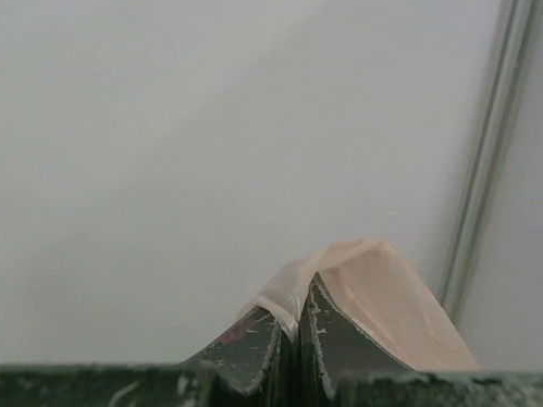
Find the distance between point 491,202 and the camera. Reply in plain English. Seen from the camera, point 491,202 lies at a depth of 60.6 cm.
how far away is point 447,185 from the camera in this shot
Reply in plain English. The depth of point 447,185 is 62.2 cm.
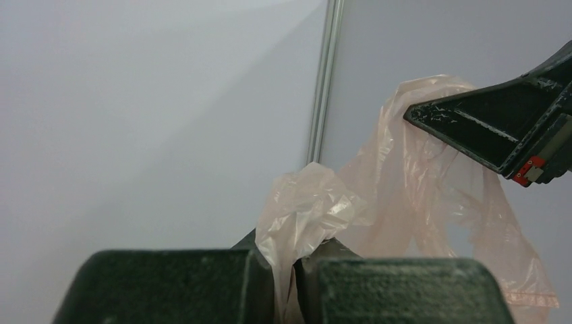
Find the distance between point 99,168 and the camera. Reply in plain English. Seen from the camera, point 99,168 lies at a depth of 39.6 cm.
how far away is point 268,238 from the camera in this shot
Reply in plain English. The depth of point 268,238 is 8.8 cm.
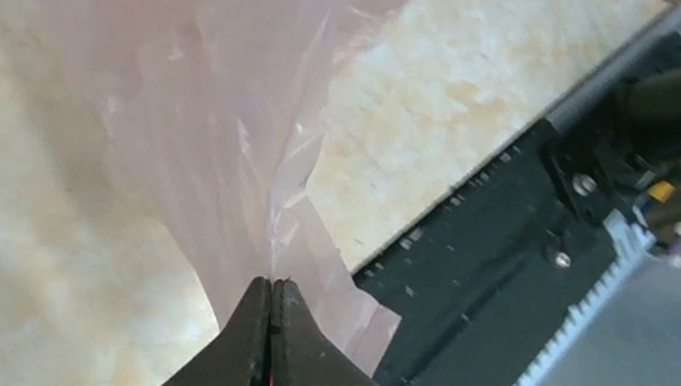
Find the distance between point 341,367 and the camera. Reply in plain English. Seen from the camera, point 341,367 lies at a depth of 9.4 cm.
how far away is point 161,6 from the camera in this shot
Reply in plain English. The depth of point 161,6 is 26.3 cm.
